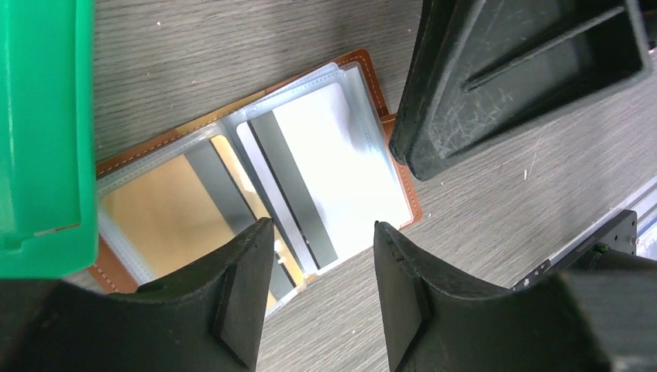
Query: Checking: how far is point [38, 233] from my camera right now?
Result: 9.7 centimeters or so.
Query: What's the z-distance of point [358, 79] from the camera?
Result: The depth is 17.1 centimeters.
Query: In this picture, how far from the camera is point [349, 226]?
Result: Depth: 18.1 centimeters.
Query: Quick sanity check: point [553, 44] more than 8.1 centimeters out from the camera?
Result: yep
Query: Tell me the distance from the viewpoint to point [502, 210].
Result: Looks like 27.2 centimeters.
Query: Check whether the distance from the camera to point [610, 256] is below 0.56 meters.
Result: yep
